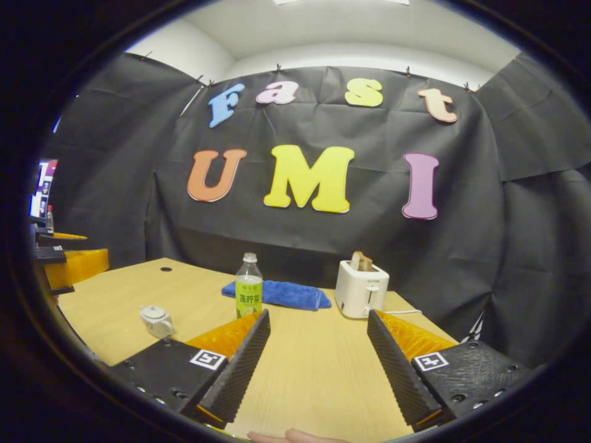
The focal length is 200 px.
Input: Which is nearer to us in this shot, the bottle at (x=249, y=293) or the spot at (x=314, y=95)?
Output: The bottle at (x=249, y=293).
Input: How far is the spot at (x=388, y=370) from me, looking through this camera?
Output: 7.3 cm.
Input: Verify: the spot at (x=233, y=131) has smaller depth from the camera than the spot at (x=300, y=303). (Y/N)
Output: N.
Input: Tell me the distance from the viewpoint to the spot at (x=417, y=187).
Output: 64.6 cm.
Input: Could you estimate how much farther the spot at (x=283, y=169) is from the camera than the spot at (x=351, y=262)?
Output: 17.6 cm.
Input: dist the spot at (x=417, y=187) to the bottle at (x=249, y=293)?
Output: 70.3 cm.
